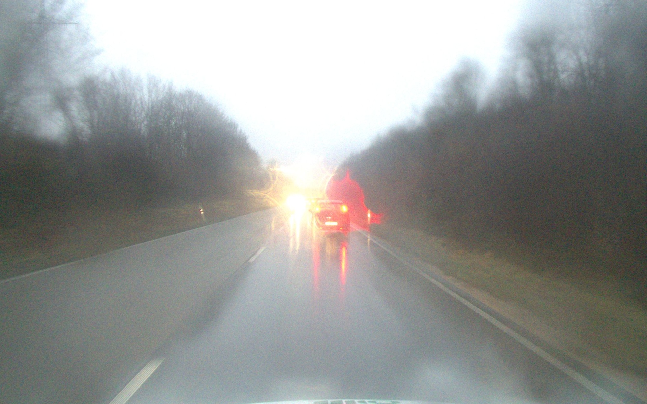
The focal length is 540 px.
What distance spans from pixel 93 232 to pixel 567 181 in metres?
17.9

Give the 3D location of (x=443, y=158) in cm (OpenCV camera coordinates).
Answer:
(643, -217, 3056)

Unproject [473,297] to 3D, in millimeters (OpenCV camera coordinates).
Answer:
(2326, 1520, 8759)

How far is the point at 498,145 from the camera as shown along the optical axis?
866 inches

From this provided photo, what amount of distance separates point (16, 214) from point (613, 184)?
59.1ft

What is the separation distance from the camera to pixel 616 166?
14.8 meters

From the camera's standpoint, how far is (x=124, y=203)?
95.6ft

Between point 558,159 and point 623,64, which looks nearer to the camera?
point 623,64

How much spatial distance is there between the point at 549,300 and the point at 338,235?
14.6 m

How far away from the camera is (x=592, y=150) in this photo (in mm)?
15480

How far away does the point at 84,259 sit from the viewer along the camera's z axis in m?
13.0

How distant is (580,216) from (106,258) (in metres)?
12.6

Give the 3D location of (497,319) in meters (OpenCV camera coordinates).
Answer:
(2.23, 1.52, 7.18)

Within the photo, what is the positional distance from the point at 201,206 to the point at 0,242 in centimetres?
1571

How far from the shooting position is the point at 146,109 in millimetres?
43162

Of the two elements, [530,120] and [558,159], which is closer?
[558,159]

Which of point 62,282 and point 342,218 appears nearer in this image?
point 62,282

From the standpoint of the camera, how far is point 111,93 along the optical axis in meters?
36.7

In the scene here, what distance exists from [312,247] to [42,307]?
50.1 feet

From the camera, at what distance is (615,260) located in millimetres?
15053

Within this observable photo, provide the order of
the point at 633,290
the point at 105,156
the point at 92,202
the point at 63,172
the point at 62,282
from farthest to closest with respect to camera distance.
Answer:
1. the point at 105,156
2. the point at 92,202
3. the point at 63,172
4. the point at 633,290
5. the point at 62,282

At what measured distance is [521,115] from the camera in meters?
22.4

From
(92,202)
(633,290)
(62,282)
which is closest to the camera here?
(62,282)
